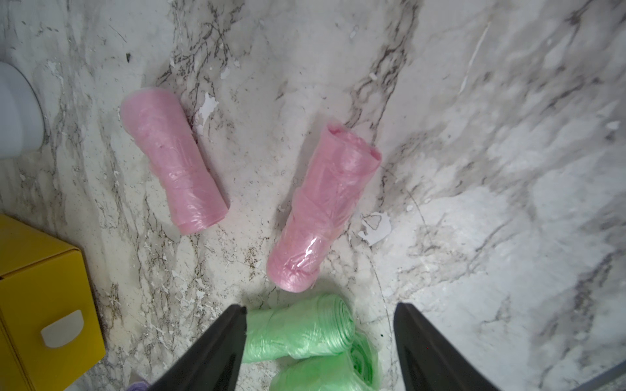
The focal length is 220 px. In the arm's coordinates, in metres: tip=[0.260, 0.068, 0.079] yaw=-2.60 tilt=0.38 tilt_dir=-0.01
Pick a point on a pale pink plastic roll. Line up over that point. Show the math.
Pale pink plastic roll: pixel (325, 209)
Where the gripper would land: (348, 240)
Error right in the picture ≈ -0.008 m
Error up in the picture ≈ 0.034 m
Picture right, in the arm's axes = (cos(yaw), sin(yaw)) = (cos(-2.60), sin(-2.60)) = (-0.857, -0.516)
Picture up, in the arm's axes = (-sin(yaw), cos(yaw)) = (0.516, -0.857)
Move = error right · picture right + error up · picture up = -0.008 · (-0.857, -0.516) + 0.034 · (0.516, -0.857) = (0.024, -0.025) m
New position = tip + move = (0.260, 0.068) + (0.024, -0.025) = (0.284, 0.043) m
Length of the move = √(0.024² + (-0.025)²) = 0.035 m
Already lined up (within 0.02 m)? 0.035 ≥ 0.02, so no
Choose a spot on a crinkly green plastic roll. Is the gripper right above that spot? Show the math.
Crinkly green plastic roll: pixel (297, 328)
Where the gripper would land: (348, 240)
Error right in the picture ≈ -0.031 m
Error up in the picture ≈ -0.059 m
Picture right, in the arm's axes = (cos(yaw), sin(yaw)) = (cos(-2.60), sin(-2.60)) = (-0.857, -0.516)
Picture up, in the arm's axes = (-sin(yaw), cos(yaw)) = (0.516, -0.857)
Move = error right · picture right + error up · picture up = -0.031 · (-0.857, -0.516) + (-0.059) · (0.516, -0.857) = (-0.004, 0.067) m
New position = tip + move = (0.260, 0.068) + (-0.004, 0.067) = (0.256, 0.135) m
Length of the move = √((-0.004)² + 0.067²) = 0.067 m
Lined up (within 0.02 m)? 0.067 ≥ 0.02, so no
